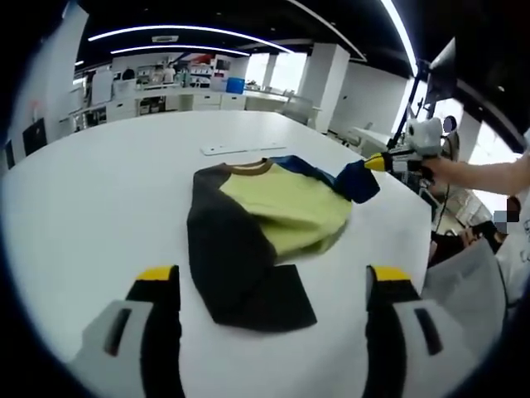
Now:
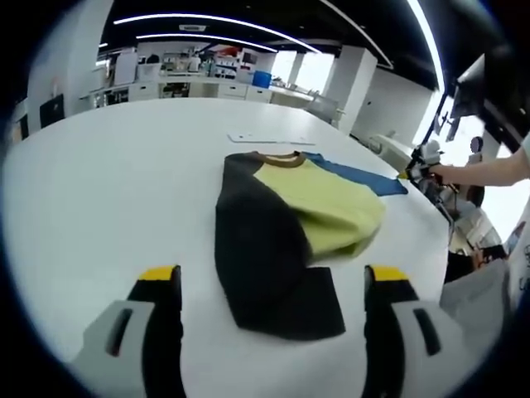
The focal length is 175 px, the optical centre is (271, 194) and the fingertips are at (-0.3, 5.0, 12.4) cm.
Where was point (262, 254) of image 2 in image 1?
[229, 258]
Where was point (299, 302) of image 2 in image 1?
[267, 297]
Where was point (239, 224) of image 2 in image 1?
[207, 234]
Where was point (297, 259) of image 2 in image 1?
[262, 259]
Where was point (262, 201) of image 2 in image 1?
[226, 212]
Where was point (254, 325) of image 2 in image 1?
[228, 320]
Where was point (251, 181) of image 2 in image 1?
[217, 194]
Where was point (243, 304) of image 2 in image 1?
[217, 303]
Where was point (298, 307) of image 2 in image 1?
[266, 301]
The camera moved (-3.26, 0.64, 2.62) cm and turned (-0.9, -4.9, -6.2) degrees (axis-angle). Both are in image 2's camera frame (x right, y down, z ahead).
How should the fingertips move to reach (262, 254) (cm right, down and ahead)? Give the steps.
Match in image 1: (229, 258)
Lens distortion: too large to triangulate
Depth by eye ≈ 17.0 cm
Right of the camera ≈ -0.9 cm
Down from the camera ≈ 6.1 cm
Offset = (right, down, depth) - fingertips = (-0.9, 6.1, 17.0) - (-0.3, 5.0, 12.4) = (-0.6, 1.1, 4.6) cm
Is that point where the fingertips would close? no
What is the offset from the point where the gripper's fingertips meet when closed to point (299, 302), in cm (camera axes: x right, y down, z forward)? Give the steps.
Match in image 1: (267, 297)
Lens distortion: too large to triangulate
Depth by eye ≈ 15.4 cm
Right of the camera ≈ 2.9 cm
Down from the camera ≈ 11.1 cm
Offset = (right, down, depth) - fingertips = (2.9, 11.1, 15.4) - (-0.3, 5.0, 12.4) = (3.2, 6.1, 3.0) cm
Is that point where the fingertips would close? no
